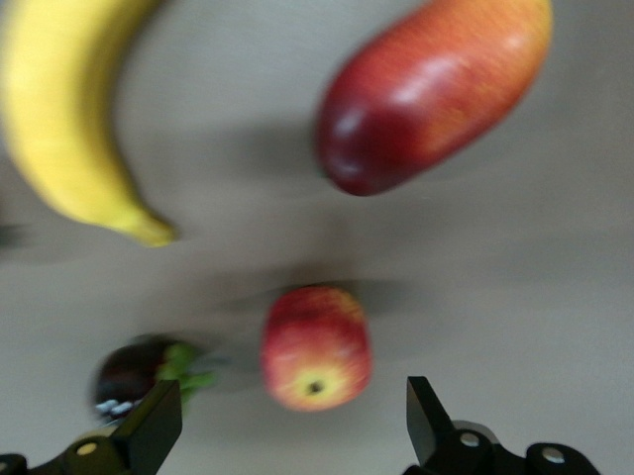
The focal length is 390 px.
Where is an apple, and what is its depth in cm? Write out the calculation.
Location: (314, 345)
Edge pixels: (316, 286), (316, 410)
Apparent size = 410 - 286 = 124 px
Physical size ≈ 7.3 cm
Distance = focal length * physical size / apparent size = 390 * 7.3 / 124 = 23.0 cm
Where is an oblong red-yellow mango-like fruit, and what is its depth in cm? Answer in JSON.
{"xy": [437, 88], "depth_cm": 14.6}
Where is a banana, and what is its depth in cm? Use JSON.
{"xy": [58, 119], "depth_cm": 18.1}
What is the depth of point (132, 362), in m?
0.251
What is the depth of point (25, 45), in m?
0.164
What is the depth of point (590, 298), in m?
0.259
